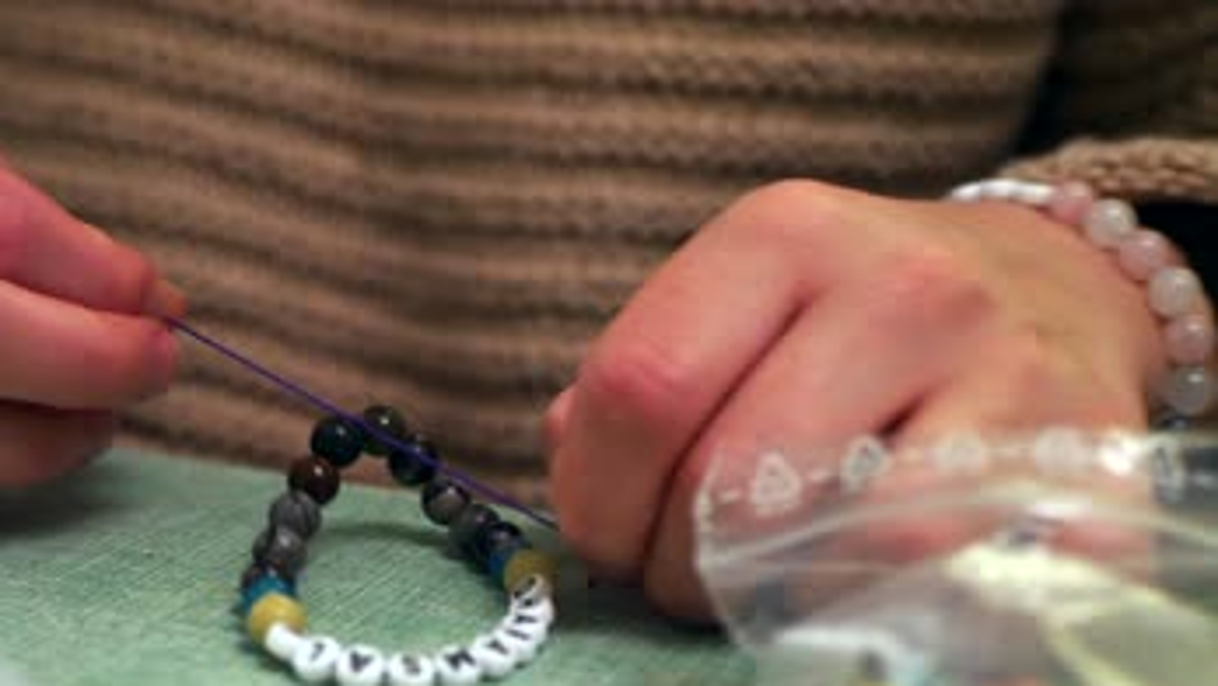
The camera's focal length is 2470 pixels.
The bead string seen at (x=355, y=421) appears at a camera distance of 469 mm.
